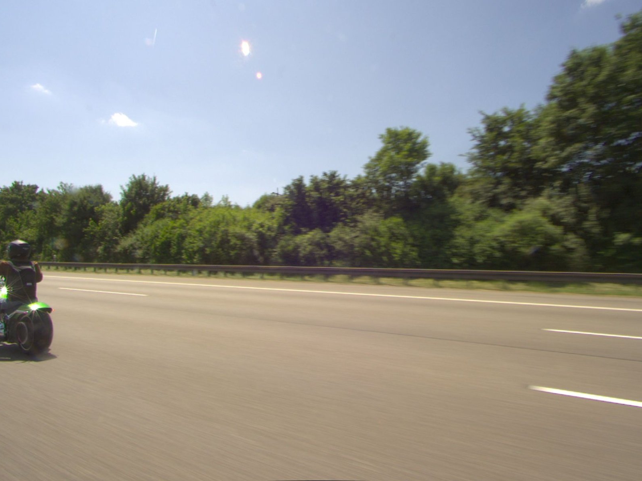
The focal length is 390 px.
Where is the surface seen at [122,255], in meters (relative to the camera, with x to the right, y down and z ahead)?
(-18.62, 1.32, 36.70)

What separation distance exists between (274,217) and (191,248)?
6911mm

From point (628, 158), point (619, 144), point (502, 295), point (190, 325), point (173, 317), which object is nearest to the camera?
point (190, 325)

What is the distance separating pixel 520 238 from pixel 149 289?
17.5 m

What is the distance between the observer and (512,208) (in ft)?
75.1

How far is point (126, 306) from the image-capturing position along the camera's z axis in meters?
10.6

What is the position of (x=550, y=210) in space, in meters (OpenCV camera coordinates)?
(11.81, -1.47, 20.46)

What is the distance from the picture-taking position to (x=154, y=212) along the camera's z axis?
38.4 meters

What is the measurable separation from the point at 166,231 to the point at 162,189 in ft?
29.6

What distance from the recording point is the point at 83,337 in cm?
493

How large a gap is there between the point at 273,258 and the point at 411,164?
11092 millimetres

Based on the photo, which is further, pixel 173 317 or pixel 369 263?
pixel 369 263

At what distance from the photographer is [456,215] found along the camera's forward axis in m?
23.0

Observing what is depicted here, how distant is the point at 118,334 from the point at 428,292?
10524 mm

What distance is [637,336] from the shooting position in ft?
22.8

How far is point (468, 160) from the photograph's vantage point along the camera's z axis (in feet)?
88.6

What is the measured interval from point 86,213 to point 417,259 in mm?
35367

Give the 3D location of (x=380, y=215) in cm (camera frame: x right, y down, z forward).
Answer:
(400, -159, 2652)

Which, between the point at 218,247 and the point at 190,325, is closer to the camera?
the point at 190,325

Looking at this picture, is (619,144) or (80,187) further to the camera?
(80,187)

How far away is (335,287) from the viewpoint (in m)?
16.1

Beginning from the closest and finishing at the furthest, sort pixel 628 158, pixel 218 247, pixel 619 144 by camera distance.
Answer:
pixel 628 158 < pixel 619 144 < pixel 218 247

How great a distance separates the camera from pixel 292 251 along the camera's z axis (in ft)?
87.5
